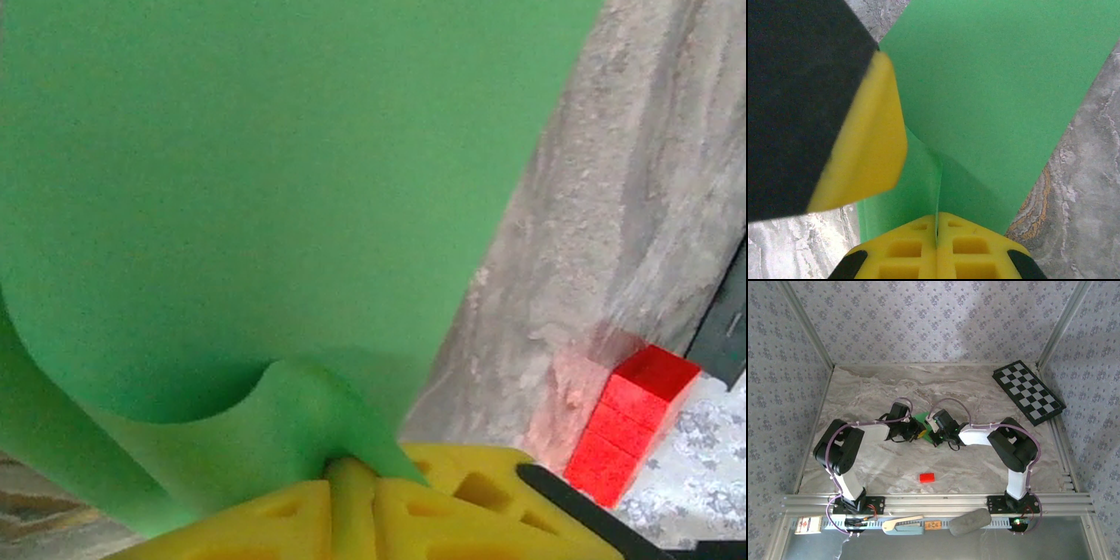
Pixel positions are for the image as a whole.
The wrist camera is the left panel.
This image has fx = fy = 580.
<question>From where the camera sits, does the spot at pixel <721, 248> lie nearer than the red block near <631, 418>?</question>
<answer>No.</answer>
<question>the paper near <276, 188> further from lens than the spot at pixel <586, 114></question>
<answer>No.</answer>
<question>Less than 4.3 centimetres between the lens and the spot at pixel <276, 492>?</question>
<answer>No.</answer>
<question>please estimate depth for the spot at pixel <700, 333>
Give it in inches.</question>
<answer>20.0</answer>
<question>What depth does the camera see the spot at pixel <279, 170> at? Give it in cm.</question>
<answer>8.0</answer>
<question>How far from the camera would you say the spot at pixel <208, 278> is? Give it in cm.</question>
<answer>7.8</answer>
